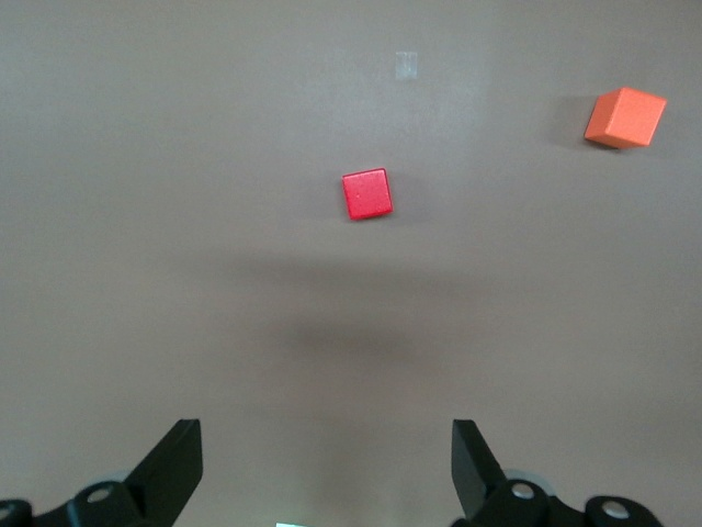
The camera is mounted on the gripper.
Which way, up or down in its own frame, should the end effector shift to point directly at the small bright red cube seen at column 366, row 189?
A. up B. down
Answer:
A
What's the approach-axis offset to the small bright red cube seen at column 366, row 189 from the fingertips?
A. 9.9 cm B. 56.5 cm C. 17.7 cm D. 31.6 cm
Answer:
D
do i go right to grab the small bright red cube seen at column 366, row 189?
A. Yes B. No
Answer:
A
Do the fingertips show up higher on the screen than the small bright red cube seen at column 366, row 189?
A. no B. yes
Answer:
A
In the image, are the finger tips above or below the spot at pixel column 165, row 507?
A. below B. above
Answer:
B
